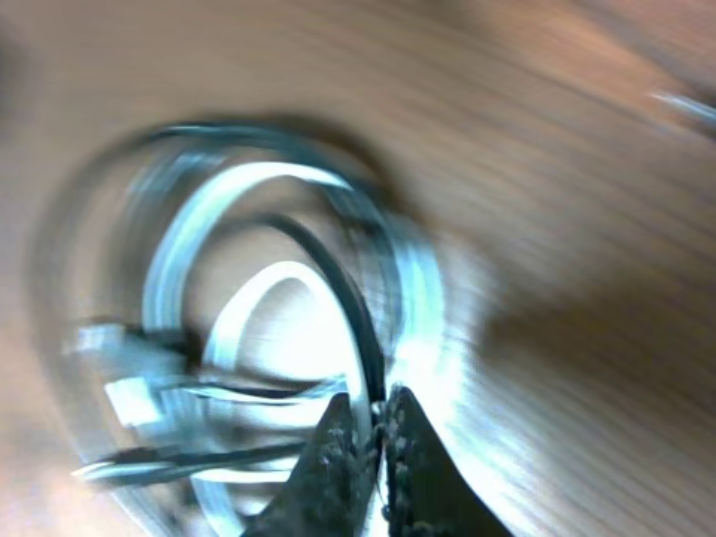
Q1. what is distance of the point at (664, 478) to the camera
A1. 4.2 inches

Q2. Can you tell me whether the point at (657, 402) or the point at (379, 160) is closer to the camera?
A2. the point at (657, 402)

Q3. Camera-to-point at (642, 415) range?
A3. 4.3 inches

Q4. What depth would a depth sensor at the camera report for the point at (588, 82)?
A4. 4.4 inches

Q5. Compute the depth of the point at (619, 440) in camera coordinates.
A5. 4.4 inches

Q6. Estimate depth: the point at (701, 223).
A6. 4.1 inches

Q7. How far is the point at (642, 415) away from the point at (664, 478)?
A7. 0.6 inches

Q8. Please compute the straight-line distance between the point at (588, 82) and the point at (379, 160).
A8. 2.1 inches

